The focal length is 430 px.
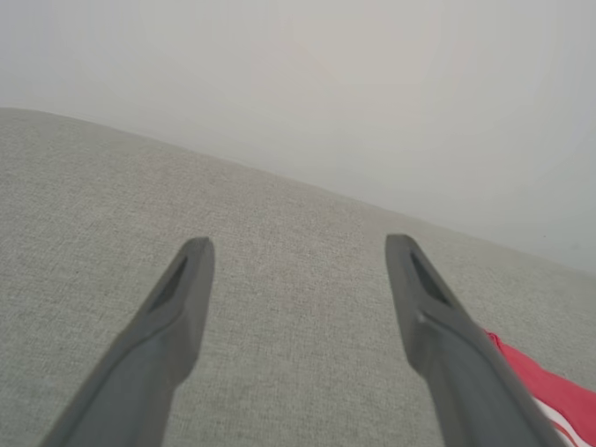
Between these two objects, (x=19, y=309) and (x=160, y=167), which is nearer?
(x=19, y=309)

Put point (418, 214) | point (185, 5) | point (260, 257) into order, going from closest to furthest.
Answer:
1. point (260, 257)
2. point (185, 5)
3. point (418, 214)

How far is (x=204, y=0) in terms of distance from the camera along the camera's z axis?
1.766 feet

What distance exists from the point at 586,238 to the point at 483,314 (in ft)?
1.689

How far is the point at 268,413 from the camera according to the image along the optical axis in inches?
9.08

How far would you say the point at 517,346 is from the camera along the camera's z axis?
328mm

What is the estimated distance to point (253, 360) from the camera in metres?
0.251

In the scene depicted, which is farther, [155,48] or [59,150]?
[155,48]

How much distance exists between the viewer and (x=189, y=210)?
35.1 centimetres

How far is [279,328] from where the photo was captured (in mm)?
274

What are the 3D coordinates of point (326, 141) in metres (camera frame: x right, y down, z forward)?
(0.043, -0.123, 0.644)

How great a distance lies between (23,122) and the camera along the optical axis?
0.418m

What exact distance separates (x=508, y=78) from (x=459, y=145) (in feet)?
0.376

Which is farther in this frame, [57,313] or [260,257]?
[260,257]

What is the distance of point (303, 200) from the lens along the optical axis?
1.391 ft

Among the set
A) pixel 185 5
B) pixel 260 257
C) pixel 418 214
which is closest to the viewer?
pixel 260 257

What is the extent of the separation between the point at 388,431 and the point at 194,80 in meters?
0.512

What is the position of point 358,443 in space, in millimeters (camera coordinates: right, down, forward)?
(31, 111, 231)

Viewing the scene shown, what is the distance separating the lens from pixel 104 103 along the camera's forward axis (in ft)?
2.039

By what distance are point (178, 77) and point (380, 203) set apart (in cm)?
36.1

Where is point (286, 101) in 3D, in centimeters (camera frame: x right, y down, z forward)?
(-1.6, -17.4, 61.1)

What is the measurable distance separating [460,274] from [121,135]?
356 mm

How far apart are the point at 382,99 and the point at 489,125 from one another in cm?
16.6
